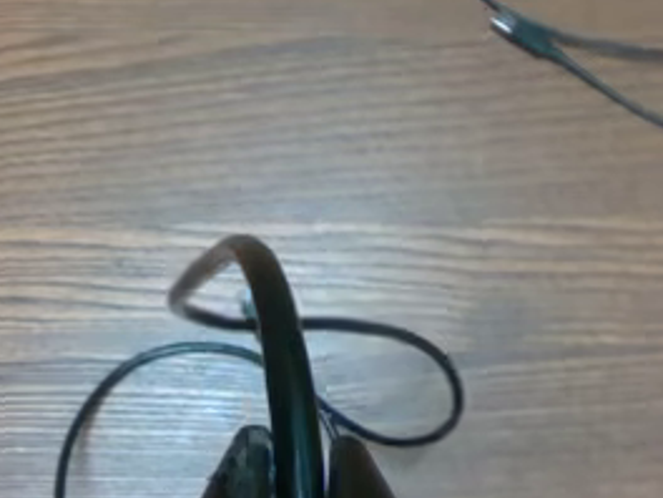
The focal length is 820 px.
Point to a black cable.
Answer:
[285, 330]

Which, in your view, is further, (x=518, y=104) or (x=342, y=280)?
(x=518, y=104)

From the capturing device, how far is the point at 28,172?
17.98 inches

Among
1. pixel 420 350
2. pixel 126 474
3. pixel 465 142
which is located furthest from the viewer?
pixel 465 142

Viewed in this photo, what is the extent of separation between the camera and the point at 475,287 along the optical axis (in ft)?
1.513

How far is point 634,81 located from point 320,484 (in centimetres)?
47.6

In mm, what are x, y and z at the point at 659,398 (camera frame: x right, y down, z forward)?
(178, 80, 454)

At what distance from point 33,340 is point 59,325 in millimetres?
15

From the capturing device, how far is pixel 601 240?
1.556 ft

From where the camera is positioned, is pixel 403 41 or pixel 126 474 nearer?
pixel 126 474

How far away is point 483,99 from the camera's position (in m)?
0.491

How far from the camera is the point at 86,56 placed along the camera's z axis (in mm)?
477

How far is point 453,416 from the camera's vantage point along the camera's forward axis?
1.450 ft

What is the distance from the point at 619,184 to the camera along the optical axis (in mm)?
484

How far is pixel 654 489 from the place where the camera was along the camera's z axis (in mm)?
442

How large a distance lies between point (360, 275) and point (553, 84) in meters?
0.172

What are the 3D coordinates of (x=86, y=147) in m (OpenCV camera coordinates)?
(-0.140, -0.059, 0.463)

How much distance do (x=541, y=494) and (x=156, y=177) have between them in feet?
0.879
